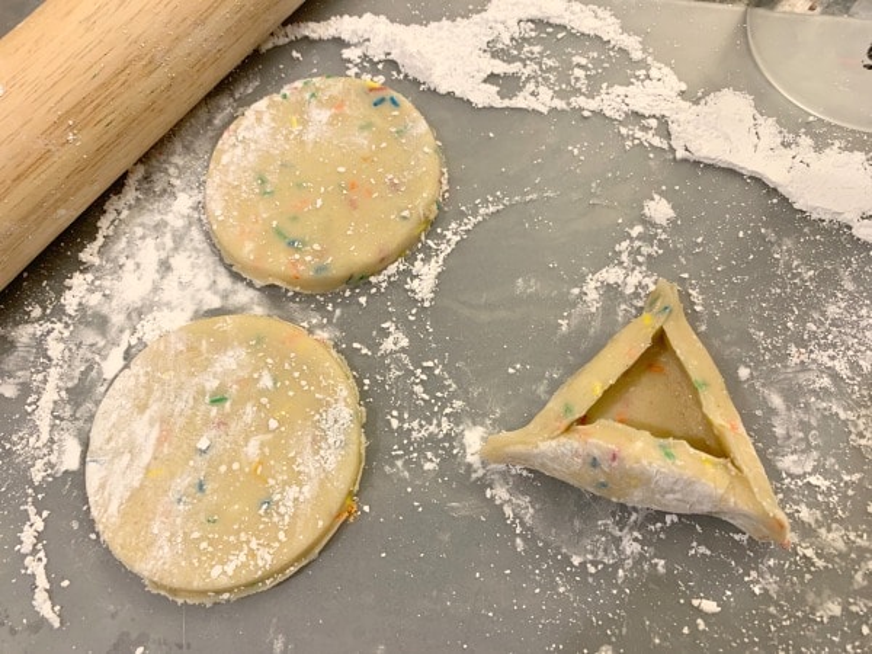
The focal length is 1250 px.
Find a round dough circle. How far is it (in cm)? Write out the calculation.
Location: (225, 458)
Endpoints: (132, 568), (319, 342)
Apparent size = √((319 − 132)² + (568 − 342)²) = 293 px
Physical size ≈ 7.4 cm
Distance from the camera = focal length × physical size ÷ apparent size = 1250 × 7.4 ÷ 293 = 31.6 cm
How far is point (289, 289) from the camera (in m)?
0.346
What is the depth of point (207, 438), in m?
0.317
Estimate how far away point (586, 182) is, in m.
0.359
